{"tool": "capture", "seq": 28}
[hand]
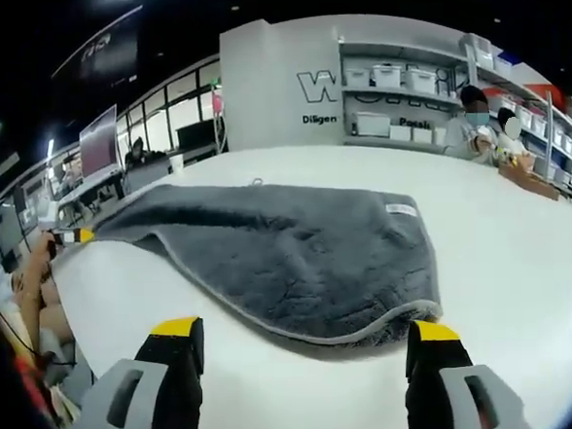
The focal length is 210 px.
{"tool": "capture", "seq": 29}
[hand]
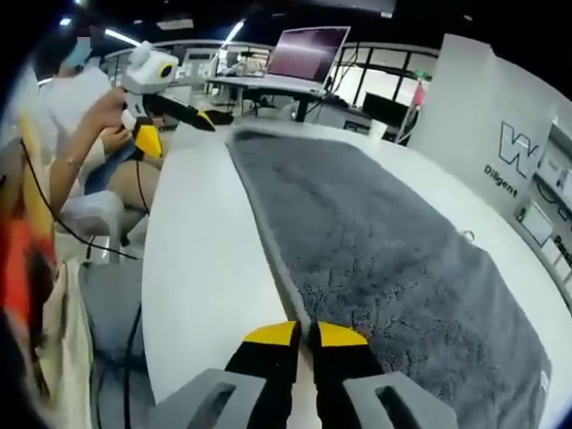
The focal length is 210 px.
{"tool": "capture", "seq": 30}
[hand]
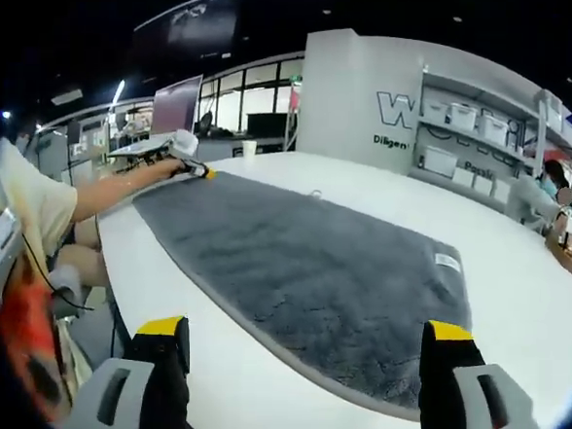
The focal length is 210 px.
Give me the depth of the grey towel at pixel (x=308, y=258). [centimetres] around 26.0 centimetres
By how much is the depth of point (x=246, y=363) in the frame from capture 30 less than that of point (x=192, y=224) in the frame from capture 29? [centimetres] 4.7 centimetres
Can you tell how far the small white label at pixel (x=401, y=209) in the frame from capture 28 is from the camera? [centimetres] around 30.0 centimetres
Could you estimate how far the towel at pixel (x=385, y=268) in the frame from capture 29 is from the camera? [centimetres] around 16.7 centimetres
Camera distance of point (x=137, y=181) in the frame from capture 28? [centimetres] around 221.1 centimetres
